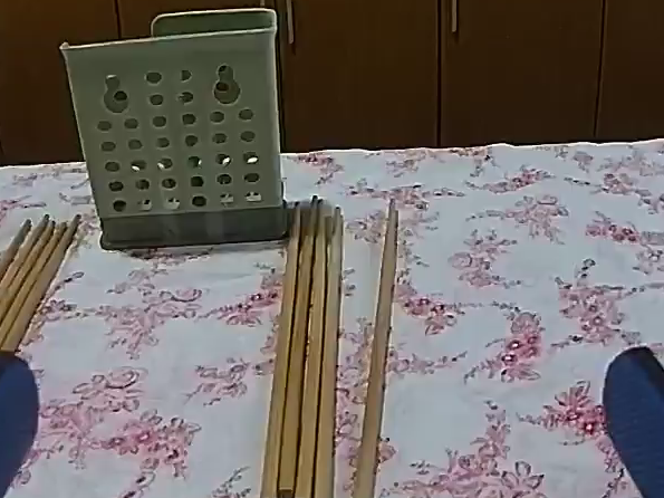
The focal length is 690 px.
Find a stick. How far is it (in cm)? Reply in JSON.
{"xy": [392, 223], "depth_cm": 47.1}
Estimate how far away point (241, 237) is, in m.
0.460
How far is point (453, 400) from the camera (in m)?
0.309
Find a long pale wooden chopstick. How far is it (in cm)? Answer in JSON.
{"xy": [336, 243], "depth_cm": 44.9}
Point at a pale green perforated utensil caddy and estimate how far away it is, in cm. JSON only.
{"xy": [174, 113], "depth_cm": 41.8}
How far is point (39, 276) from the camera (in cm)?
42.0
